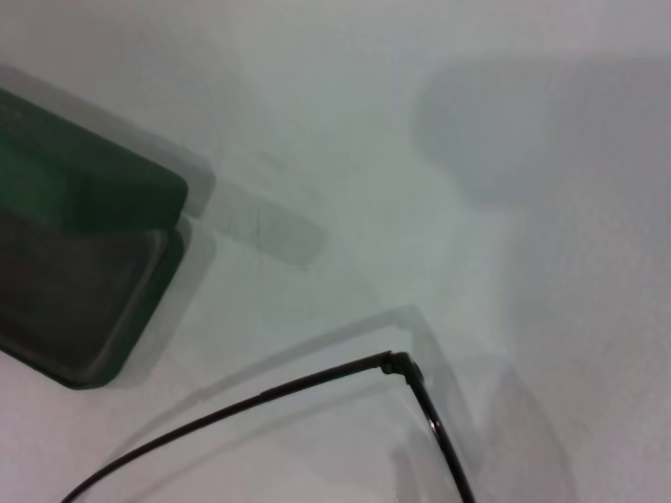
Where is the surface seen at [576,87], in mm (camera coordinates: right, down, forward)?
(92, -65, 252)

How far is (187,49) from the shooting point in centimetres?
26.9

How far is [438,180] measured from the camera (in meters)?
0.250

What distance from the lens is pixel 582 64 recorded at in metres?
0.253

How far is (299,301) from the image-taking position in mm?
246

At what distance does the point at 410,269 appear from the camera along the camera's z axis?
0.245 metres

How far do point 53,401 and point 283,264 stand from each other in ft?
0.337

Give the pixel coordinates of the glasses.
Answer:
[393,362]

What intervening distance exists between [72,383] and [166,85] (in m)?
0.125

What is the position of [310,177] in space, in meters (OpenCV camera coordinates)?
(-0.013, -0.030, 0.254)

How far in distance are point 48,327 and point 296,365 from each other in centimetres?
9.5

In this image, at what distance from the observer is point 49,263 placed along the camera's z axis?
0.248 m

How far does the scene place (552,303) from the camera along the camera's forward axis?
9.41 inches

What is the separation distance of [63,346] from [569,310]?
0.191 metres

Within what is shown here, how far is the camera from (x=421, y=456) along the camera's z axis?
233mm
